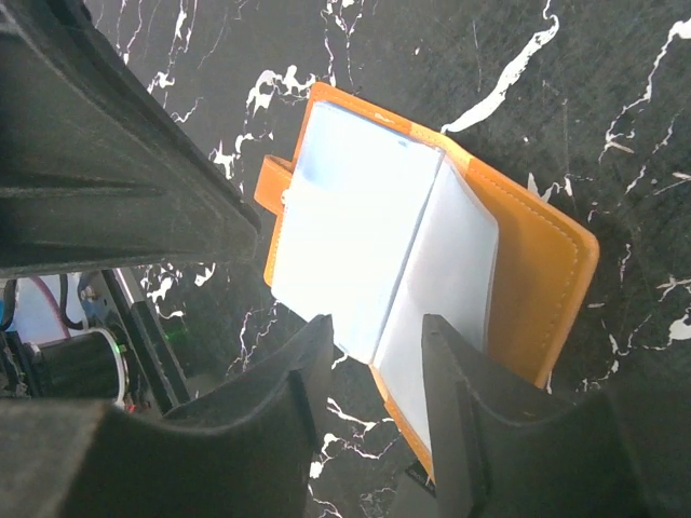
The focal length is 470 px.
Tell me the distance between the camera and the spot at pixel x=473, y=417. I need it in metres.
=> Close to 0.071m.
If you measured from the camera, would the spot at pixel x=471, y=305 or the spot at pixel x=379, y=135 be closer?
=> the spot at pixel x=471, y=305
How much distance separates the camera from the spot at pixel x=563, y=249? I need it in metres.
=> Looks like 0.134m.
Which is at less depth: the spot at pixel x=425, y=291 or the spot at pixel x=164, y=214?
=> That's the spot at pixel x=164, y=214.
